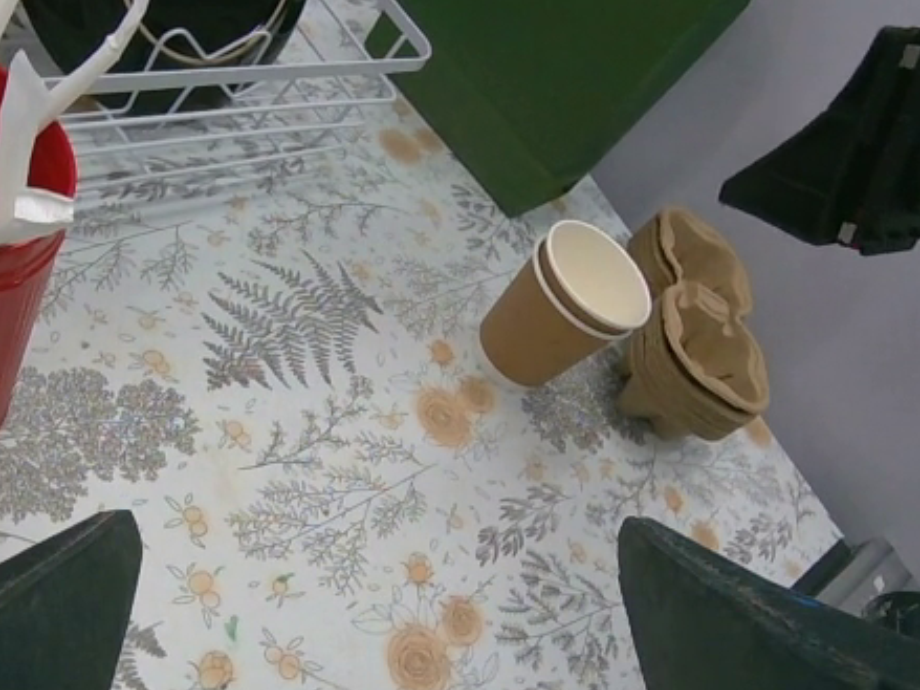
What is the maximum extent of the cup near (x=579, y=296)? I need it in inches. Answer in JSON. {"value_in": 4.7}
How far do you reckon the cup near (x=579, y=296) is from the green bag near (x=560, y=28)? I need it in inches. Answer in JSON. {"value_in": 9.7}
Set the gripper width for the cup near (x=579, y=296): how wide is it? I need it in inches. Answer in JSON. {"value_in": 3.0}
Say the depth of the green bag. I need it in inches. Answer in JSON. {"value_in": 24.5}
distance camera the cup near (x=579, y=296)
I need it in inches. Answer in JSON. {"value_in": 20.3}
